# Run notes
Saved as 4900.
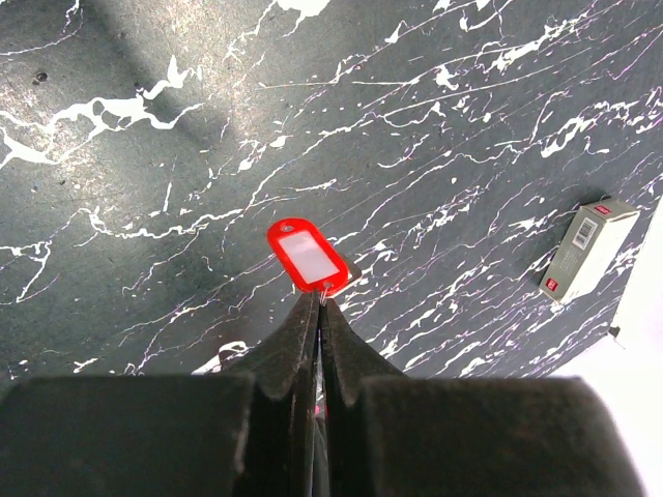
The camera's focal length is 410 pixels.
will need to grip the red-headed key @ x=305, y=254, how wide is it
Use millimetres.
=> Roughly 21 millimetres.
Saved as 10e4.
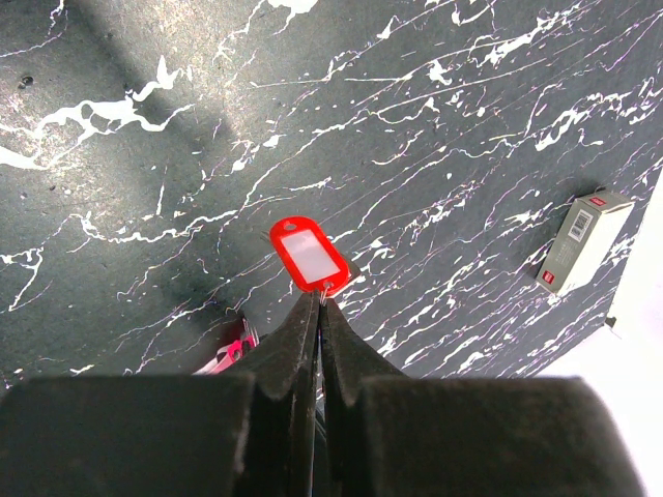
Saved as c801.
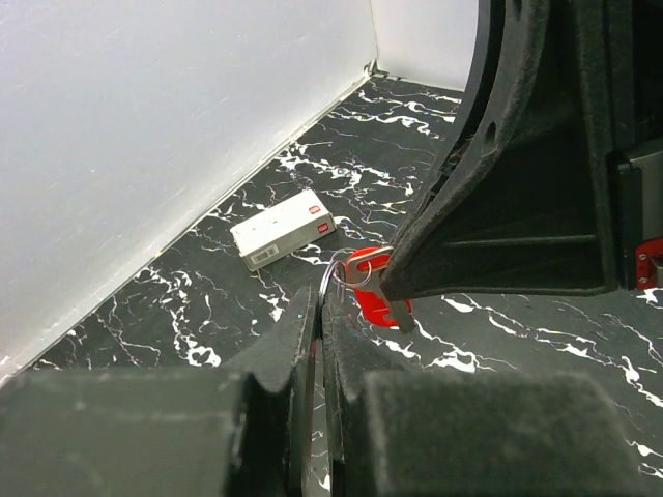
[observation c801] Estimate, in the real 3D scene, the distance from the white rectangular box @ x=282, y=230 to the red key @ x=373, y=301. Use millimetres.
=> About 301 millimetres apart.
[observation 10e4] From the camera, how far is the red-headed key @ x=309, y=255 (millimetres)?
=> Estimated at 163 millimetres.
